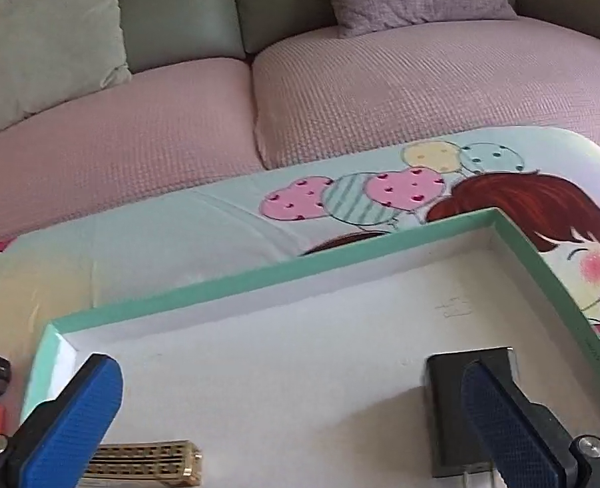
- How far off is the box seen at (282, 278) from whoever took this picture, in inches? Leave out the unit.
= 9.3
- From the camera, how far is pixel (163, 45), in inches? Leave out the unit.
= 30.9
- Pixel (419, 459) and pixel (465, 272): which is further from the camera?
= pixel (465, 272)
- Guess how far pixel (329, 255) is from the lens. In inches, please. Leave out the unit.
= 9.2
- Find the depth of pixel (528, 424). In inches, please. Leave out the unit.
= 2.8
